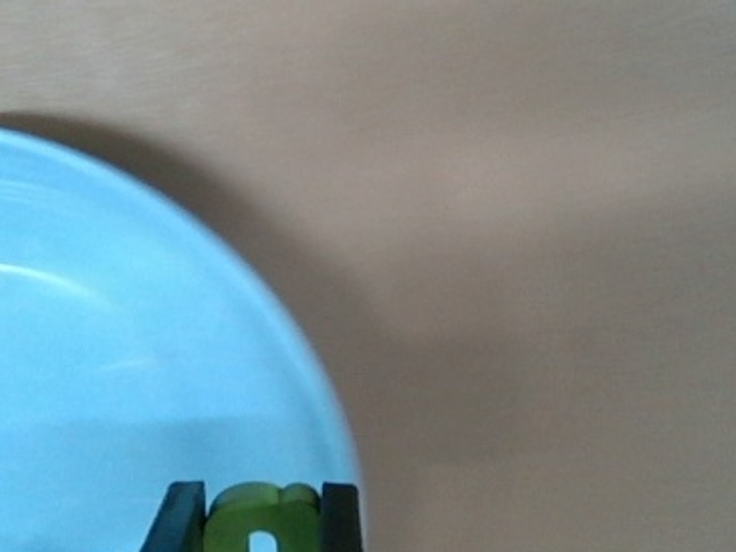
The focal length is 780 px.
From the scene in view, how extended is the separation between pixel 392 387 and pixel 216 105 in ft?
0.281

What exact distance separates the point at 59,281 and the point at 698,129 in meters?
0.163

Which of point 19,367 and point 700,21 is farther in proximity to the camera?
point 19,367

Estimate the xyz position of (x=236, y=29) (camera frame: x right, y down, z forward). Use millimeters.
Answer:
(-32, -59, 185)

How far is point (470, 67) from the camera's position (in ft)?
0.611

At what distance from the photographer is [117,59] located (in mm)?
188

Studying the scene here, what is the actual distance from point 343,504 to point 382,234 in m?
0.072

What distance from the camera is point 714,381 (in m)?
0.206

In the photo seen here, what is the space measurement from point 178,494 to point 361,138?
0.093m

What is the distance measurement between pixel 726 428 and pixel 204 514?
0.137 meters

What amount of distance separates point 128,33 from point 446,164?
0.276ft

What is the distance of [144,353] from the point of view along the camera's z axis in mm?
203

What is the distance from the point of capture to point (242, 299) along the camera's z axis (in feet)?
0.613

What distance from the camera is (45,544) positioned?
221 millimetres

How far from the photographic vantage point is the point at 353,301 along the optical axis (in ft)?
0.663

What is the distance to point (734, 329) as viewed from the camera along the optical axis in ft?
0.664

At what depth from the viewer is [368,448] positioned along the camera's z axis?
214 millimetres

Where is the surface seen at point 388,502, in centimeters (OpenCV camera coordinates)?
(0.5, 6.3, 21.8)

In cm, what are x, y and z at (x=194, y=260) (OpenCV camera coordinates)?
(-4.2, -0.4, 18.8)
